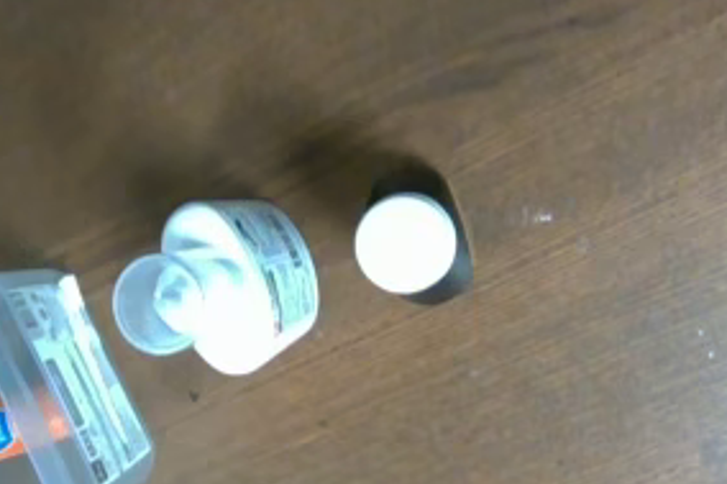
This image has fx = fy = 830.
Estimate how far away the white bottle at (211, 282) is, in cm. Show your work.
True span ≈ 5.8 cm
Opposite edges: (164, 235), (279, 351)
Span in pixels = √((279 − 164)² + (351 − 235)²) = 163 px
Depth = focal length × true span / span in pixels = 830 × 5.8 / 163 = 29.5 cm
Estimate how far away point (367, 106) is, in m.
0.363
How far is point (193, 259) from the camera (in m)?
0.274
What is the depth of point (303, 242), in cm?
37.4
